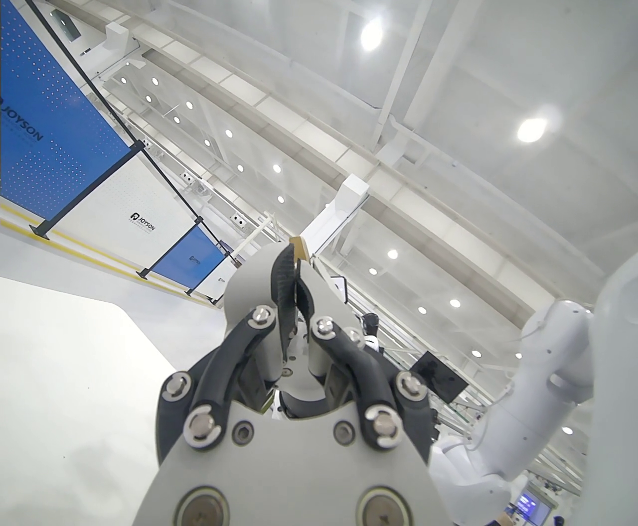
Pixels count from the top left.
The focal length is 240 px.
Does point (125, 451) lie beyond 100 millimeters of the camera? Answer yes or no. Yes
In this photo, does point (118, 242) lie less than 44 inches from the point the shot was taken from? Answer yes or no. No
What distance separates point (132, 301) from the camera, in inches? I'd say 89.8 inches.
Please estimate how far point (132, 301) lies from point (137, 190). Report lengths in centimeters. 110.5 centimeters
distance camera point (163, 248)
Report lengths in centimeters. 318.2 centimeters.
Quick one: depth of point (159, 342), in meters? Point (159, 342) sits about 2.087 meters away.
